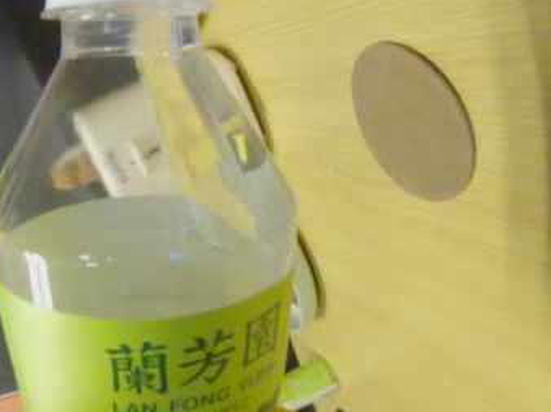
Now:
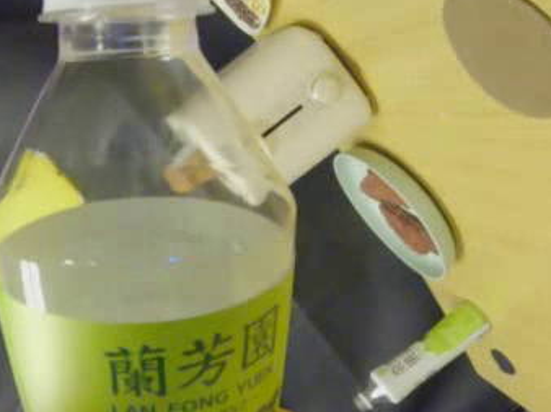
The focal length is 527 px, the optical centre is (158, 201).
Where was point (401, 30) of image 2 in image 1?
[310, 76]
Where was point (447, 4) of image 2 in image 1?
[360, 59]
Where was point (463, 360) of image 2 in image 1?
out of view
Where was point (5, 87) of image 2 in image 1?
out of view
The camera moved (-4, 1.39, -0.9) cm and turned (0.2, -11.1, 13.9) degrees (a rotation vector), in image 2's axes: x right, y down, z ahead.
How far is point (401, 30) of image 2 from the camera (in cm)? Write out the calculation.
In image 1: (310, 76)
Lens distortion: too large to triangulate
Estimated depth ≈ 40.7 cm
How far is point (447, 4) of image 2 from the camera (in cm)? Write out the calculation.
In image 1: (360, 59)
Lens distortion: too large to triangulate
Estimated depth ≈ 31.6 cm
